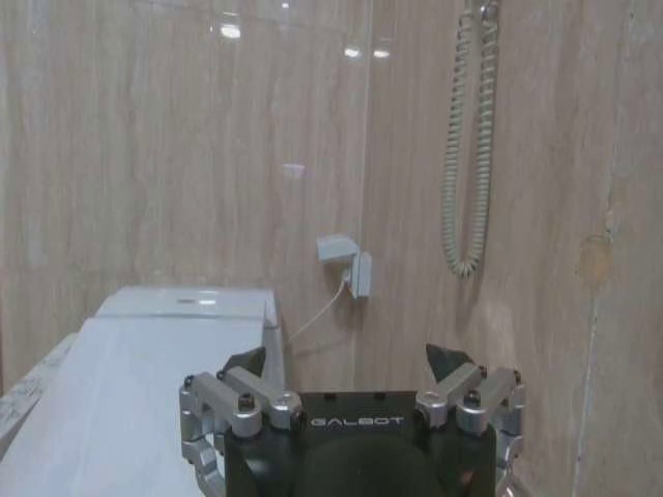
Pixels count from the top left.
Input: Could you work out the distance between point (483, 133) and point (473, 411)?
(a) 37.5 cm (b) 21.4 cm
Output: a
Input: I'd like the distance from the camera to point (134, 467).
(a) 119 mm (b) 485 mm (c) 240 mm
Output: b
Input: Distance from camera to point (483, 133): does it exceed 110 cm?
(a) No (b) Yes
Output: a
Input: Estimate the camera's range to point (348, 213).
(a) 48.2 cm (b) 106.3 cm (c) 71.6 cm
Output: b
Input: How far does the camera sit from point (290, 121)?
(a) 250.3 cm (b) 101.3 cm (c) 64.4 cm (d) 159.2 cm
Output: b
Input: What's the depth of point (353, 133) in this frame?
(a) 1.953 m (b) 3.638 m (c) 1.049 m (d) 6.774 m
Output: c
